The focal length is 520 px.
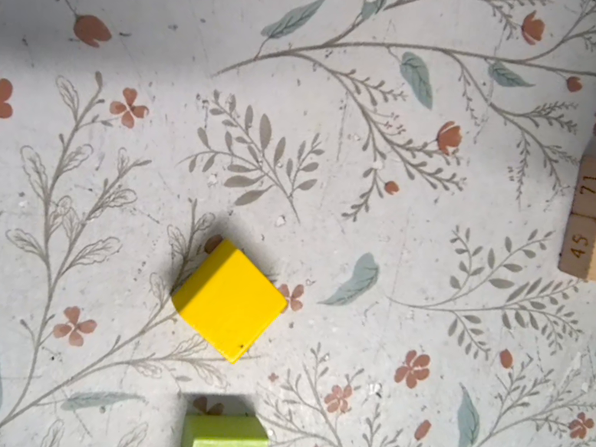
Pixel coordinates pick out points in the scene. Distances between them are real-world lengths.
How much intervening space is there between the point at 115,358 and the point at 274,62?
11.8cm

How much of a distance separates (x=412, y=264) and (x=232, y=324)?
8.5cm

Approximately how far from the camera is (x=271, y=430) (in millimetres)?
219

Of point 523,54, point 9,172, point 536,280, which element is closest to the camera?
point 9,172

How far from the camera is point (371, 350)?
0.758 ft

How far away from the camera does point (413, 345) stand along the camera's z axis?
239mm

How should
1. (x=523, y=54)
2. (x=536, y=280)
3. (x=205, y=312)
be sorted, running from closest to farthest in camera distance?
(x=205, y=312) < (x=523, y=54) < (x=536, y=280)

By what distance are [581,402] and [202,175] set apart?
219 mm

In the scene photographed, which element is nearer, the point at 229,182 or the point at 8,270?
the point at 8,270

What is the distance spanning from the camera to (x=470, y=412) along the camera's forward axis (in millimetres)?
259

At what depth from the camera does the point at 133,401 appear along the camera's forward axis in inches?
7.53

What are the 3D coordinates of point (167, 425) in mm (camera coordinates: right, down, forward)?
(-53, 74, 199)

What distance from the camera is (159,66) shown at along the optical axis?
0.172m

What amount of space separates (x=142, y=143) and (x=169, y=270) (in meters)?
0.045

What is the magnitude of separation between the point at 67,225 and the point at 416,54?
5.72 inches

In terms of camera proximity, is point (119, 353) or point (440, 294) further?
point (440, 294)

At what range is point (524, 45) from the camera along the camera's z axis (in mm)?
231

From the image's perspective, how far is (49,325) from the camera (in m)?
0.173

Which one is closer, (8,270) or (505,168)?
(8,270)

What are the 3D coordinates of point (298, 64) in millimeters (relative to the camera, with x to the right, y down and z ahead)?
(-2, -55, 193)

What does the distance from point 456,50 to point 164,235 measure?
0.133 metres

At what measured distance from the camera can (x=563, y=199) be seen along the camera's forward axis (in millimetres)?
255

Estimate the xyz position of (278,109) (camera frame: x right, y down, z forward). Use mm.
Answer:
(-9, -40, 193)
